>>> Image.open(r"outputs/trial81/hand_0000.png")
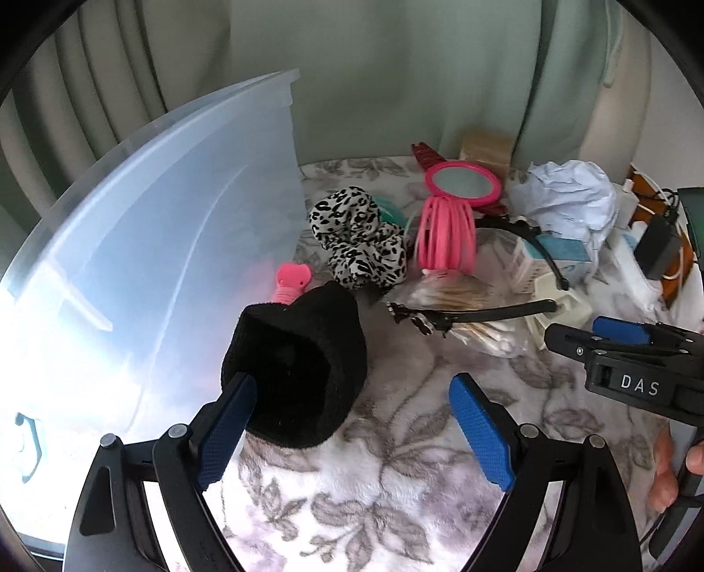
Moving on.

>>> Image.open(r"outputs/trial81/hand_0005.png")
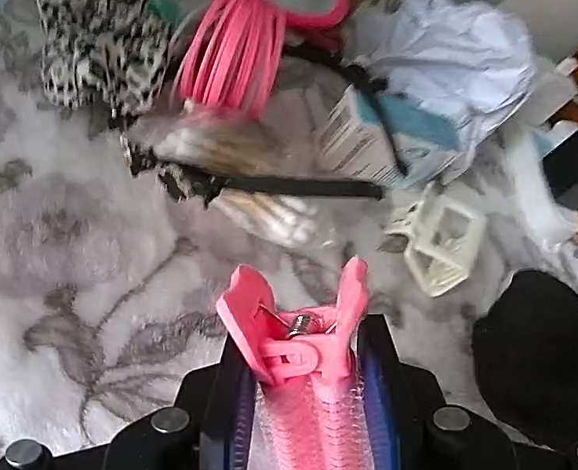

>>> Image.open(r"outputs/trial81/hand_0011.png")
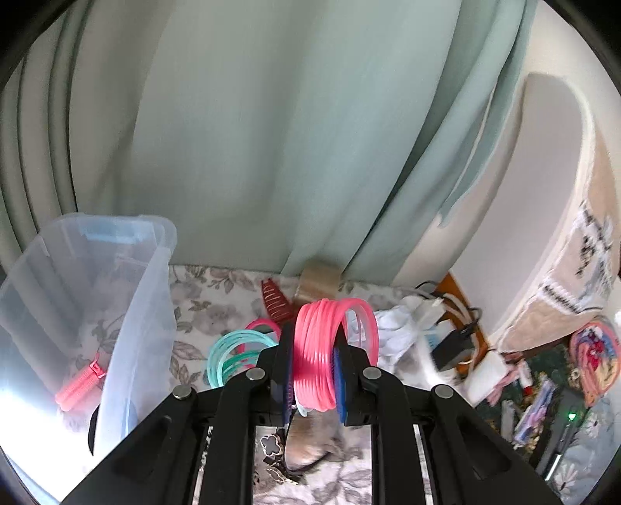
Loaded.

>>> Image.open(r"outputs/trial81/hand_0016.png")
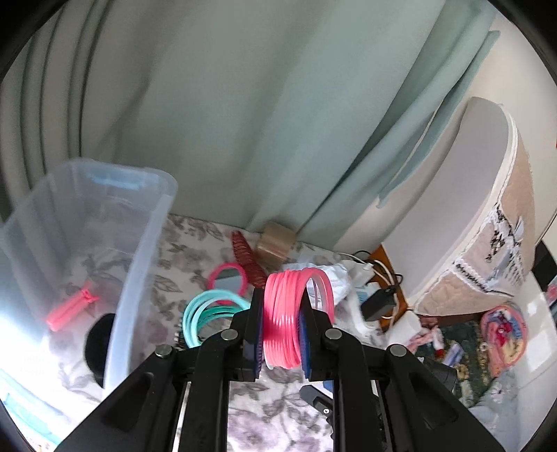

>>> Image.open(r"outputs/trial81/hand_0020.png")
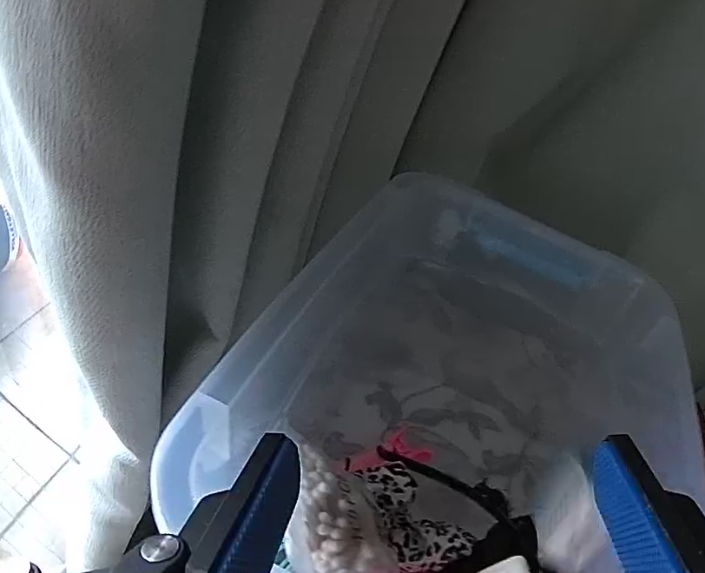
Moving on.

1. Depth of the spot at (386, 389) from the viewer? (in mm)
432mm
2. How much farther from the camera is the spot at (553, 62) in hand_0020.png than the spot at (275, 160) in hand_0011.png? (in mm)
89mm
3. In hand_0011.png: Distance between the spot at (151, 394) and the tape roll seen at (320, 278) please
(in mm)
266mm
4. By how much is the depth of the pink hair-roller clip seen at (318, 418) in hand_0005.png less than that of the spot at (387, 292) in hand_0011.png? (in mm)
362mm
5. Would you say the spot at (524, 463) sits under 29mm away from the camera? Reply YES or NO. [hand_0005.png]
NO
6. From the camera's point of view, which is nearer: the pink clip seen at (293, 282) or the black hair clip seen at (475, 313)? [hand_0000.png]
the black hair clip
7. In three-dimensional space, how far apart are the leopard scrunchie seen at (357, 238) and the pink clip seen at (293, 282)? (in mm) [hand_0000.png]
58mm
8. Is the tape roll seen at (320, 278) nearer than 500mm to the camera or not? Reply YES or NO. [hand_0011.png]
YES
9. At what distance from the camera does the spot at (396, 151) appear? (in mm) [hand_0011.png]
251mm
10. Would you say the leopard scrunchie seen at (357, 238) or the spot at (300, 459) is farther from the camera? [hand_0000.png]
the leopard scrunchie seen at (357, 238)
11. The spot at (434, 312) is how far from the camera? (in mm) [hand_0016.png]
413mm
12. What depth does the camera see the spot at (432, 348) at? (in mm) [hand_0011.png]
352mm
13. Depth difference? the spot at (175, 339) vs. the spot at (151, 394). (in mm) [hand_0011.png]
113mm
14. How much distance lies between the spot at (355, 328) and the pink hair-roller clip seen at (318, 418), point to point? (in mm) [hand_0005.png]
25mm
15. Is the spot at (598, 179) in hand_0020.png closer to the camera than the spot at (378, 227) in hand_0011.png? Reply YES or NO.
NO
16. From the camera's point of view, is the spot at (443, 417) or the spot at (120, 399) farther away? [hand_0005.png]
the spot at (120, 399)
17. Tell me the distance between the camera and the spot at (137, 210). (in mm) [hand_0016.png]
268mm
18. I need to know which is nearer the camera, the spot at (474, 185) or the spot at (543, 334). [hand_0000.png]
the spot at (543, 334)
